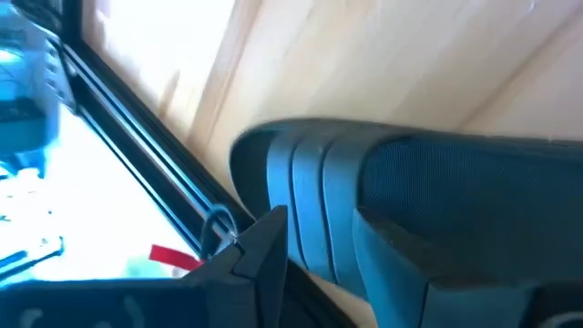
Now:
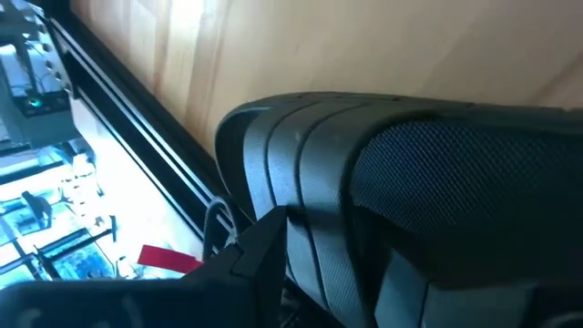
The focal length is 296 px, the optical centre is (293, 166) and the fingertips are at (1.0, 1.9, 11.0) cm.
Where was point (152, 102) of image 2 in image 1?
[159, 126]
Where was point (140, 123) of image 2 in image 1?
[147, 143]
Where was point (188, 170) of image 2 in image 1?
[190, 184]
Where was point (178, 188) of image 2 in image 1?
[175, 199]
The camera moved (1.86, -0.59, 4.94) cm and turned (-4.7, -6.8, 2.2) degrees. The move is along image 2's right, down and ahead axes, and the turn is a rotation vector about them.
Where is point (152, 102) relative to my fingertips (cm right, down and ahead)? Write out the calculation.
In image 1: (159, 126)
Lens distortion: small
Without the rotation = (159, 126) rotated by (4.7, 6.8, -2.2) degrees = (196, 108)
Shift in x = 196 − 152 = 44 px
Pixels from centre = 196 − 293 = -97 px
Depth = (focal length × move right − pixels from centre × move ahead) ÷ shift = (296 × 1.86 − (-97) × 4.94) ÷ 44 = (550.56 − (-479.18)) ÷ 44 = 1029.74 ÷ 44 = 23.4 cm
Right of the camera ≈ -11.3 cm
Down from the camera ≈ -5.1 cm
Offset = (right, down, depth) − fingertips = (-11.3, -5.1, 23.4) − (1.0, 1.9, 11.0) = (-12.3, -7.0, 12.4) cm
Would closing now pinch that exact spot? no
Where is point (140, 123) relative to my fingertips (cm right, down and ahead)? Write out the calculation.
In image 1: (147, 143)
Lens distortion: small
Without the rotation = (147, 143) rotated by (4.7, 6.8, -2.2) degrees = (186, 125)
Shift in x = 186 − 140 = 46 px
Pixels from centre = 186 − 293 = -107 px
Depth = (focal length × move right − pixels from centre × move ahead) ÷ shift = (296 × 1.86 − (-107) × 4.94) ÷ 46 = (550.56 − (-528.58)) ÷ 46 = 1079.14 ÷ 46 = 23.5 cm
Right of the camera ≈ -12.3 cm
Down from the camera ≈ -3.4 cm
Offset = (right, down, depth) − fingertips = (-12.3, -3.4, 23.5) − (1.0, 1.9, 11.0) = (-13.3, -5.3, 12.5) cm
Would closing now pinch that exact spot? no
